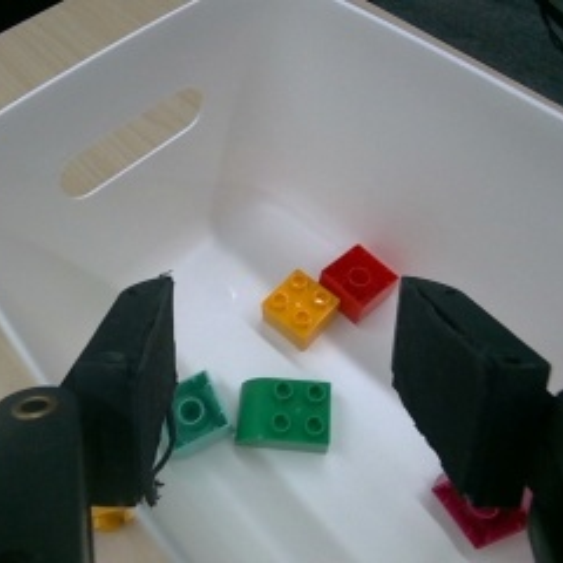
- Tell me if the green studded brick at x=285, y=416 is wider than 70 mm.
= no
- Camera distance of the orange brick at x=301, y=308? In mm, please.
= 281
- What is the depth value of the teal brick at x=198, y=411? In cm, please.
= 25.7
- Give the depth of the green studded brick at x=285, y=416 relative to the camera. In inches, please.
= 9.9
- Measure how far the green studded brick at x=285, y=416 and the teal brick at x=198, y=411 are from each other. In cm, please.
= 4.4
